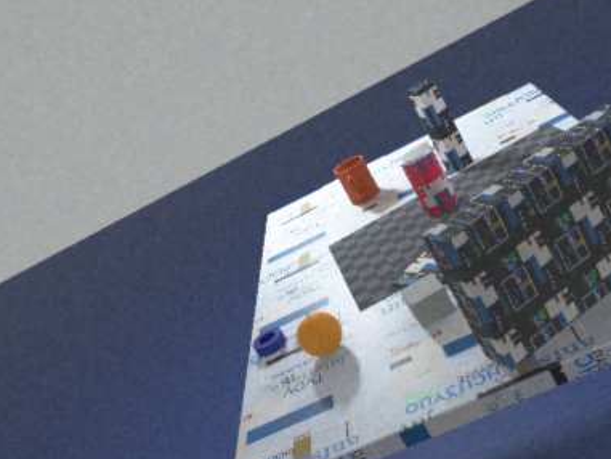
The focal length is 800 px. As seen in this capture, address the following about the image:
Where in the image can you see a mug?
(356,180)

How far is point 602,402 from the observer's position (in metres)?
1.959

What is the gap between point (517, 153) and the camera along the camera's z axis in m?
1.592

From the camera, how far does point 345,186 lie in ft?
5.817

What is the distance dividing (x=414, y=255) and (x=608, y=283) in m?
0.403

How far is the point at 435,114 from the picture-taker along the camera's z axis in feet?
5.308

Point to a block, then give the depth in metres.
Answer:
[427,300], 1.189 metres

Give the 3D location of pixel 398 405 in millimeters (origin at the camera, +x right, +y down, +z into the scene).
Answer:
(121, 229, 1068)

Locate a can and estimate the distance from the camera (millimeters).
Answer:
[428,180], 1491 millimeters

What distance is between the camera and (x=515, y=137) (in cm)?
166.9

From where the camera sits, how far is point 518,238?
990 mm

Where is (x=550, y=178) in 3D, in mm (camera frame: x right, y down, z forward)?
(296, -62, 995)

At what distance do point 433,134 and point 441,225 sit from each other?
0.681 metres

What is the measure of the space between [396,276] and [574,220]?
0.403 metres

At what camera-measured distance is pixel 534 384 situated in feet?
3.258

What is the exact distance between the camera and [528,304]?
1.010 meters
